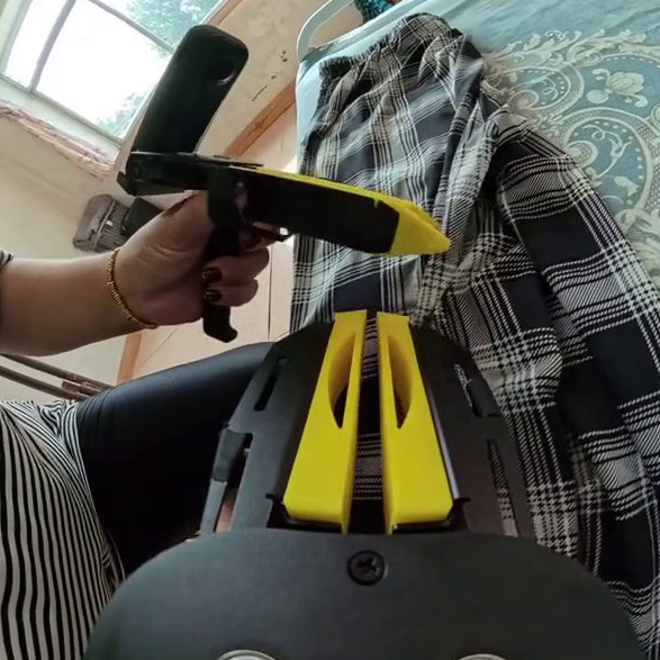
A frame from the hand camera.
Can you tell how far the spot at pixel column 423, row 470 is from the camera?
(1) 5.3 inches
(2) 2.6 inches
(2)
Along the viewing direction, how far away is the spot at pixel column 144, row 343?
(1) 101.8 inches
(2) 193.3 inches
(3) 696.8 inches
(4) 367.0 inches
(1)
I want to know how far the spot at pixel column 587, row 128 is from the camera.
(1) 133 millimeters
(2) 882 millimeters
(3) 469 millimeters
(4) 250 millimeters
(1)
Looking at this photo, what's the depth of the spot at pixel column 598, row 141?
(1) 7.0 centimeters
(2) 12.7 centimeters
(2)
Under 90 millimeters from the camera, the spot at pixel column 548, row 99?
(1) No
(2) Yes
(1)
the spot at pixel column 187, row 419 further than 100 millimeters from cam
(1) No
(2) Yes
(2)
